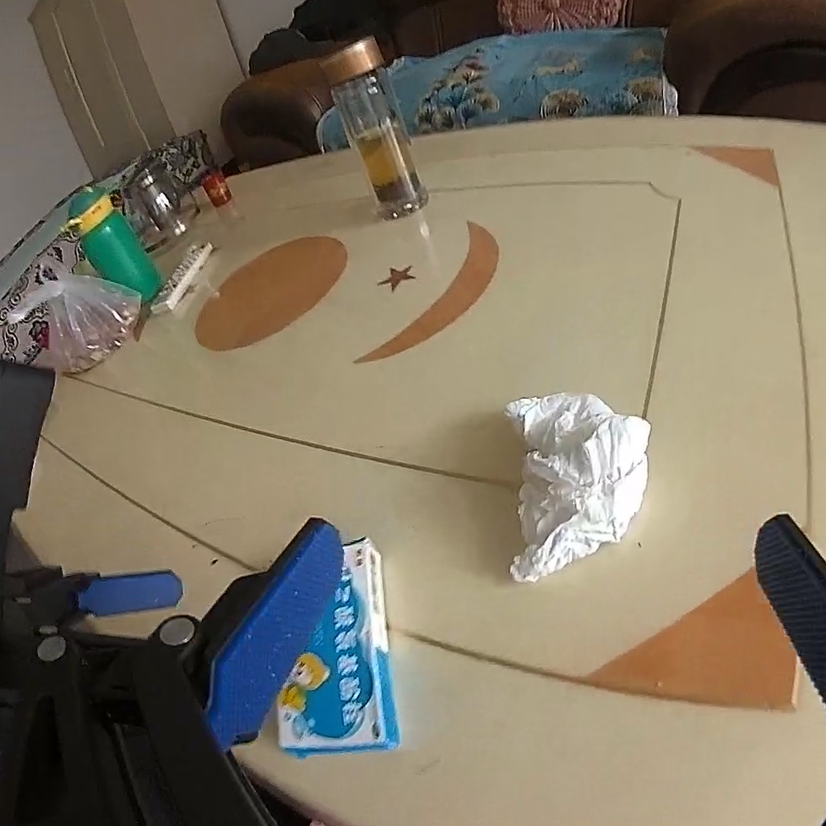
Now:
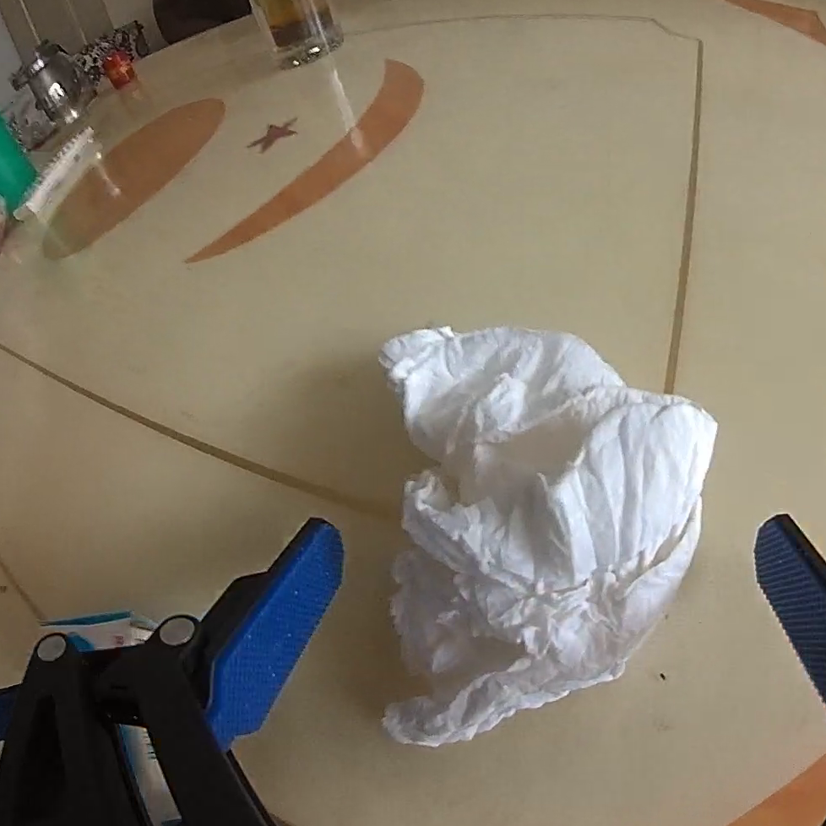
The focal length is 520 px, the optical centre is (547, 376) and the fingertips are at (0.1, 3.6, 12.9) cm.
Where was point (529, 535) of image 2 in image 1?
[576, 462]
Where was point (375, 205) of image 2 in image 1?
[482, 332]
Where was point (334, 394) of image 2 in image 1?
[477, 433]
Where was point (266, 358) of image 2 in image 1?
[432, 416]
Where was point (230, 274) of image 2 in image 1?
[392, 370]
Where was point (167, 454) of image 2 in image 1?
[371, 469]
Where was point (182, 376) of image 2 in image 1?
[374, 427]
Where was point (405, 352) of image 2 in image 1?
[518, 407]
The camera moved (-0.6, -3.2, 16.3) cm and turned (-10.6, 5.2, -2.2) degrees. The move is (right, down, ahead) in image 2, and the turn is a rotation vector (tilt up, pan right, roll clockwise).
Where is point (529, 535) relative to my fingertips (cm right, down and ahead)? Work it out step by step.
Same point in image 1: (576, 462)
Lens distortion: small
With the camera's turn undone = (576, 462) rotated by (10.6, -5.2, 2.2) degrees = (527, 365)
Parallax in y = 365 - 535 = -170 px
Pixels from centre = 365 - 376 = -11 px
Depth = (focal length * move down - pixels from centre * move ahead) / parallax = (520 * (-3.2) - (-11) * 16.3) / (-170) = (-1664 - (-179.3)) / (-170) = -1484.7 / (-170) = 8.7 cm
Right of the camera = (x - centre x) * depth / focal length = (529 - 547) * 8.7 / 520 = -0.3 cm
Down from the camera = (y - centre y) * depth / focal length = (535 - 376) * 8.7 / 520 = 2.7 cm
From the fingertips = (right, down, depth) - fingertips = (-0.3, 2.7, 8.7) - (0.1, 3.6, 12.9) = (-0.4, -0.9, -4.2) cm
Would closing now pinch that exact spot? no
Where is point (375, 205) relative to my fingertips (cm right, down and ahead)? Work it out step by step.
Same point in image 1: (482, 332)
Lens distortion: too large to triangulate
Estimated depth ~ 20.9 cm
Right of the camera ~ -7.5 cm
Down from the camera ~ -7.4 cm
From the fingertips = (right, down, depth) - fingertips = (-7.5, -7.4, 20.9) - (0.1, 3.6, 12.9) = (-7.6, -11.0, 8.0) cm
Would closing now pinch that exact spot? no
